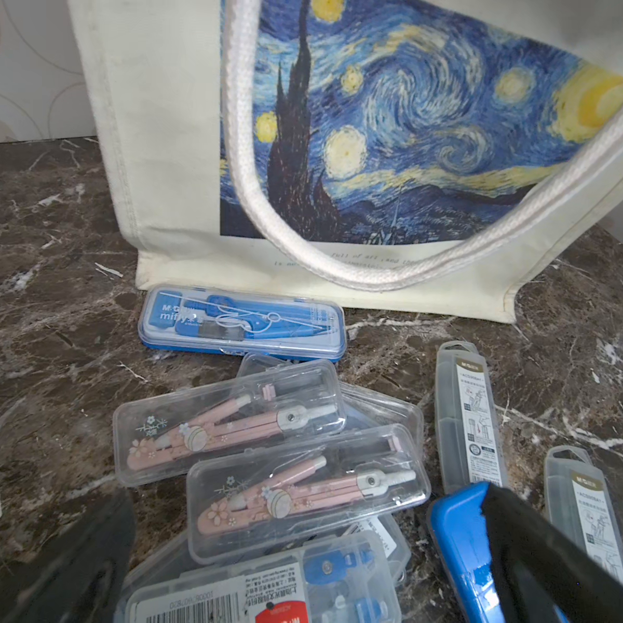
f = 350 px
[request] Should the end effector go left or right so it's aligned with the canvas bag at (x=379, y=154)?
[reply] right
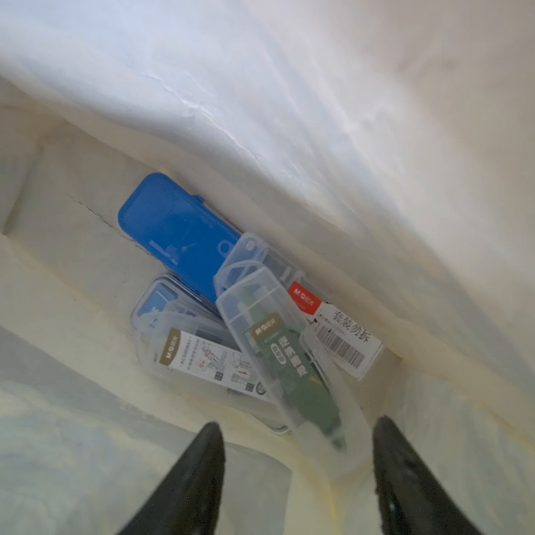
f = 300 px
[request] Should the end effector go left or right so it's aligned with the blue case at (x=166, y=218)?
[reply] left
